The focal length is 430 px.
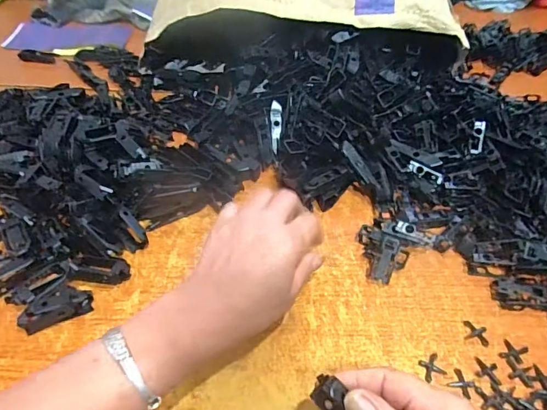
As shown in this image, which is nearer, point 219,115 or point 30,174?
point 30,174

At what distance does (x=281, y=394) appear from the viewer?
1.037 ft

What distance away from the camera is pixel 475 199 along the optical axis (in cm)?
43.4

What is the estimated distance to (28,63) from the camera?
69.7cm

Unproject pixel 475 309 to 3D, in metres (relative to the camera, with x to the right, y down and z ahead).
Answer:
(0.174, 0.090, 0.367)

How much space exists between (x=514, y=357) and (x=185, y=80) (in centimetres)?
51.8

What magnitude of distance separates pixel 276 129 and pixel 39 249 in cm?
27.5

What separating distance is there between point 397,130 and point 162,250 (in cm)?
30.2

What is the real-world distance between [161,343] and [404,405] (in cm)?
15.3

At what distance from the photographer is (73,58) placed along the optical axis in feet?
2.29

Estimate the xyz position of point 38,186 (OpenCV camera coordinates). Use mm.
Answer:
(-231, -18, 418)

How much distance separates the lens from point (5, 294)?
14.74 inches

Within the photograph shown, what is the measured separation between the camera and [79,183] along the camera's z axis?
41.3 cm

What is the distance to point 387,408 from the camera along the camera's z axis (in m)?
0.25

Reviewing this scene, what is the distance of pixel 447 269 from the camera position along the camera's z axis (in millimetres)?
399

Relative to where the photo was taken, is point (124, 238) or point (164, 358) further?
point (124, 238)

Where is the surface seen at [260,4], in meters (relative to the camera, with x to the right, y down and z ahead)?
(-0.017, -0.257, 0.544)

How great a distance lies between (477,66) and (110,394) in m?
0.70

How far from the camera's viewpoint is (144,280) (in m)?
0.39

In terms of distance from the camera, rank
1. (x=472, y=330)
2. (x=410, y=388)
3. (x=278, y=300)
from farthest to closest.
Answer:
(x=472, y=330) → (x=278, y=300) → (x=410, y=388)

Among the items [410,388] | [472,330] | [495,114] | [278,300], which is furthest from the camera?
[495,114]
